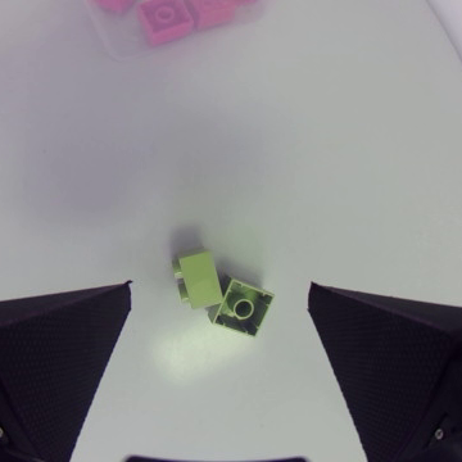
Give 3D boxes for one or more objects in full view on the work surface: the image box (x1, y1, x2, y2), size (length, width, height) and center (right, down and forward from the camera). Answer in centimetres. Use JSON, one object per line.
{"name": "green toy brick", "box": [173, 250, 223, 308], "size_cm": [3.2, 2.3, 3.1], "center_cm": [-2.2, 2.8, 17.9]}

